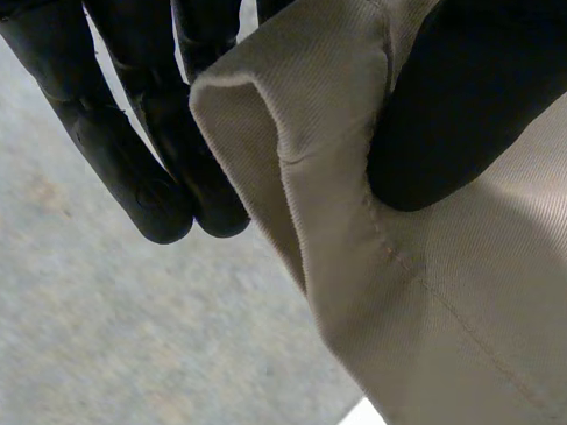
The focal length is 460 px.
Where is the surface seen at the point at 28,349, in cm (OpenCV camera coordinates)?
(-26.0, 14.0, 44.8)

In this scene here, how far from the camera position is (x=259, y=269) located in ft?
1.676

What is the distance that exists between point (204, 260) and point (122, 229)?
0.092 meters

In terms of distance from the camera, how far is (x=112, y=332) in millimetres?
469

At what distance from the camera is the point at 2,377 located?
44.1 cm

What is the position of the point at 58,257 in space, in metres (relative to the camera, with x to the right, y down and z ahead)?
(-0.231, 0.047, 0.461)

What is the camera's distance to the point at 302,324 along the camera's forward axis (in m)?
0.516

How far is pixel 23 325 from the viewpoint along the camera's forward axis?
44.9 cm

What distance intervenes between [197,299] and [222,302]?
28 millimetres

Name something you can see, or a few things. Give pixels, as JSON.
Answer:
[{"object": "shorts", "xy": [481, 310]}]

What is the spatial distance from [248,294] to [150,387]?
0.473 ft

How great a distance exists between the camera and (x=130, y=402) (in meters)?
0.467

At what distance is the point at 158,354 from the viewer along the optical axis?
1.568ft

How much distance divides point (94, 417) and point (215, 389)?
0.128 metres

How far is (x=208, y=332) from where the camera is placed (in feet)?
1.614
